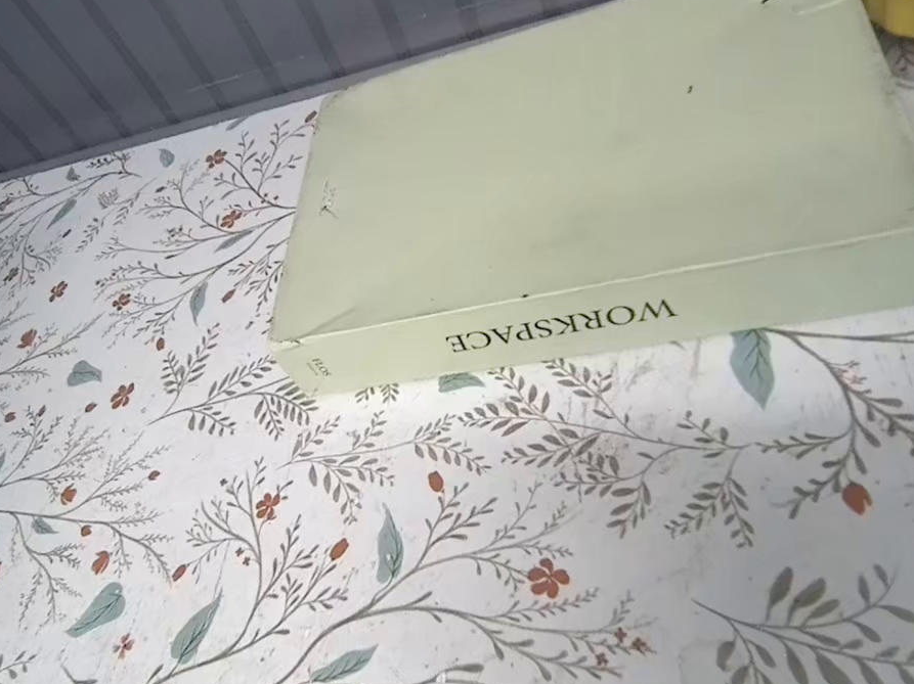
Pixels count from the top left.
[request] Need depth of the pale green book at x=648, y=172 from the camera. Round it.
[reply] 0.29 metres
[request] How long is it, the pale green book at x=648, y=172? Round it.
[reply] 0.27 metres
